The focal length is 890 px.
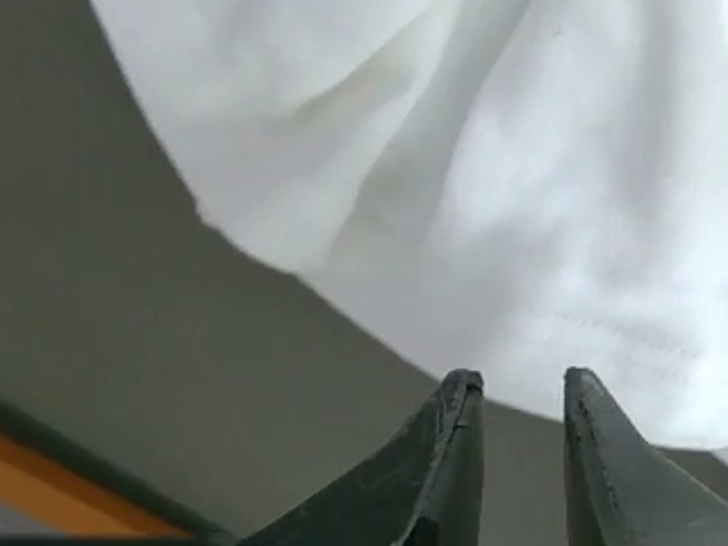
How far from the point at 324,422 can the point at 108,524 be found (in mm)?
84

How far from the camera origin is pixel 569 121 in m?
0.175

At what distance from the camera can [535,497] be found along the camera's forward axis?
0.262 meters

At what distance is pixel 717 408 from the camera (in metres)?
0.195

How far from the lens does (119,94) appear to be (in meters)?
0.220

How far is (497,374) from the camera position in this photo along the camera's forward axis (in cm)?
18.9

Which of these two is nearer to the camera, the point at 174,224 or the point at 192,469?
the point at 174,224

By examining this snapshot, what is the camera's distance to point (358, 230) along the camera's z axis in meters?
0.211

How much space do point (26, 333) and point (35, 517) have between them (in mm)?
82

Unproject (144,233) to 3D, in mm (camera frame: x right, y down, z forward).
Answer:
(-56, -10, 244)

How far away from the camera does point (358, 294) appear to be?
20.9cm

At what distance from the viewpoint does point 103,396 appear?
29.0cm

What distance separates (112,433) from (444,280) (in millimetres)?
148

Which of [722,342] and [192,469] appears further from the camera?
[192,469]

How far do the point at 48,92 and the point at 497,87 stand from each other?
0.111 metres

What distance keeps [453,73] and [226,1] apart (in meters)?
0.049

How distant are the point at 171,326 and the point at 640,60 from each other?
0.155 metres

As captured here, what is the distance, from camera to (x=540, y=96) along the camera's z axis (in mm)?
175

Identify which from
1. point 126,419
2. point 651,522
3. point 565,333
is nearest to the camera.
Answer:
point 651,522

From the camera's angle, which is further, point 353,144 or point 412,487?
point 353,144

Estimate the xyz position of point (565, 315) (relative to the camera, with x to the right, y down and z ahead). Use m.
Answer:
(0.044, 0.009, 0.189)

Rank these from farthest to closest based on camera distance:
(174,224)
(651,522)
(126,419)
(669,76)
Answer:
1. (126,419)
2. (174,224)
3. (669,76)
4. (651,522)

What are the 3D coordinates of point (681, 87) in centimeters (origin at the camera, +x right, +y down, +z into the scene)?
(5.9, -3.5, 15.9)
